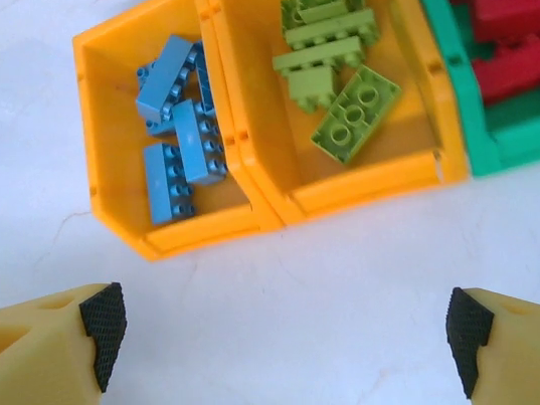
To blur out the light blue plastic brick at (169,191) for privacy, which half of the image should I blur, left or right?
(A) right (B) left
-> (B) left
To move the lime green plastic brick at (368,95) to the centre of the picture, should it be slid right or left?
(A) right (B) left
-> (B) left
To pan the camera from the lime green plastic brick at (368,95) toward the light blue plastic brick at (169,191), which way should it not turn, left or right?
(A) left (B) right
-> (B) right
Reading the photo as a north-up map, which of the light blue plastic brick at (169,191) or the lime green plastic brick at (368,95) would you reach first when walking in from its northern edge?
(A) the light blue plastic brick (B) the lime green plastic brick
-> (B) the lime green plastic brick
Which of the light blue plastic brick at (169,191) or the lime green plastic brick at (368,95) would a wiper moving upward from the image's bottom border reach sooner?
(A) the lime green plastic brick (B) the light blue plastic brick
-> (B) the light blue plastic brick
